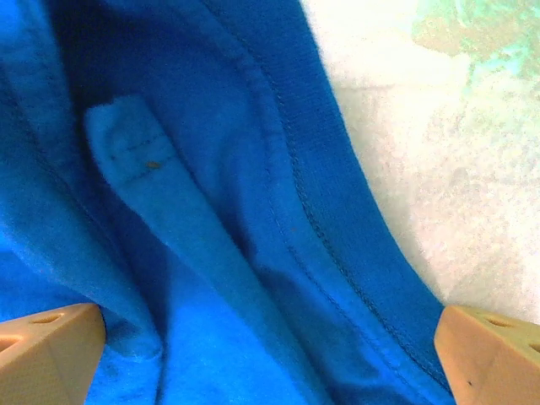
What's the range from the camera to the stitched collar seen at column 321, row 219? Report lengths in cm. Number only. 8.7
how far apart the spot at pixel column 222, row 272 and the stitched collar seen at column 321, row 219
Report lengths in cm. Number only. 2.9
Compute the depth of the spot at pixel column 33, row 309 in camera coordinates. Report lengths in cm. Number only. 10.0
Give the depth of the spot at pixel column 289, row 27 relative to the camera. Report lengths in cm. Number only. 7.9
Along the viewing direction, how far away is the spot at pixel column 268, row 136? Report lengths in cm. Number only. 8.5
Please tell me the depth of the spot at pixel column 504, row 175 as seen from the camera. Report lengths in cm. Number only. 8.1
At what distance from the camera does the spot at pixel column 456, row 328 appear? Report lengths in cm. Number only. 8.5
